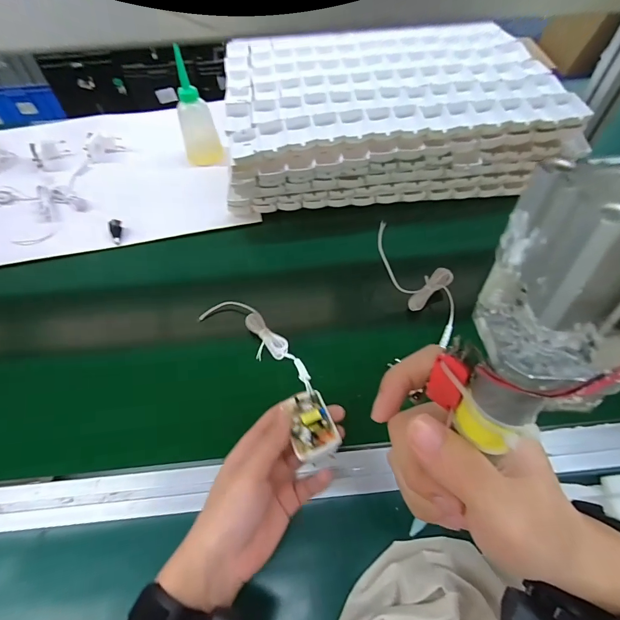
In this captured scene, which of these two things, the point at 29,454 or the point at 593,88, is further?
the point at 29,454

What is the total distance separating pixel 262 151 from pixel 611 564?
506 mm

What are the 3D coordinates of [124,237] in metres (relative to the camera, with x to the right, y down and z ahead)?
(-0.292, -0.114, 0.567)

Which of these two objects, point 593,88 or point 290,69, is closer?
point 593,88

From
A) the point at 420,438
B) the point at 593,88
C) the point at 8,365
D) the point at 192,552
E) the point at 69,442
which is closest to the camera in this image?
the point at 420,438

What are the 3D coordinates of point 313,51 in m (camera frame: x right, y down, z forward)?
(0.007, -0.480, 0.669)

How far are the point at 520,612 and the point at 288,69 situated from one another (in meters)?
0.748

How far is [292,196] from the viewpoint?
562mm

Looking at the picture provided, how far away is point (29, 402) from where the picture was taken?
0.648m

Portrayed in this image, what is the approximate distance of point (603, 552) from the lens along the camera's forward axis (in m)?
0.180

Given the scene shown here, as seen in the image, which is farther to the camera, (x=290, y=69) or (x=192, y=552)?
(x=290, y=69)

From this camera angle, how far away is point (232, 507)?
0.266 meters

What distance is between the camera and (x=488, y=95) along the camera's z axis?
1.834 feet

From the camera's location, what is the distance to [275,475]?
0.315m

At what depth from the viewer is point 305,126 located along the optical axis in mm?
513

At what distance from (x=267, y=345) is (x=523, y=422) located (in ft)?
1.036

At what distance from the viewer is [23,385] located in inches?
25.26

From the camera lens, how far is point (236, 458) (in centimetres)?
29.3

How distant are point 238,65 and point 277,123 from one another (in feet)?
0.769

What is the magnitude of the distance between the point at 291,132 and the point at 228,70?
24.6cm

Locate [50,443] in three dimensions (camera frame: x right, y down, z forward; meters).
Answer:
(-0.485, 0.249, 0.672)

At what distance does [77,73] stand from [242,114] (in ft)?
7.724

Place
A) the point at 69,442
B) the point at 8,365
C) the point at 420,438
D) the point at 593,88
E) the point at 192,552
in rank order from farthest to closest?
1. the point at 69,442
2. the point at 8,365
3. the point at 593,88
4. the point at 192,552
5. the point at 420,438
